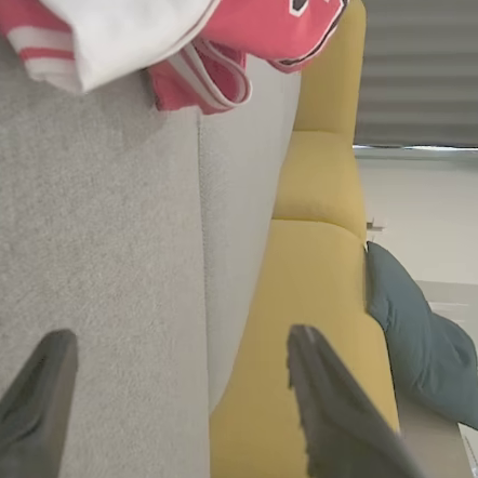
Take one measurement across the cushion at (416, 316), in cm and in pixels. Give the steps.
Physical size: about 46.2 cm
Edges: (396, 259), (453, 420)
Apparent size = sqrt((453 - 396)^2 + (420 - 259)^2) = 171 px
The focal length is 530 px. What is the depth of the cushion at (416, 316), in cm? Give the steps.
Depth = focal length * physical size / apparent size = 530 * 46.2 / 171 = 143.2 cm
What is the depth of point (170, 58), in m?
0.23
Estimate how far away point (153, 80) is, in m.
0.25
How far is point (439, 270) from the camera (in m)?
2.09
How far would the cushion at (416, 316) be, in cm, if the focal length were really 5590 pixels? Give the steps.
Depth = focal length * physical size / apparent size = 5590 * 46.2 / 171 = 1510.3 cm
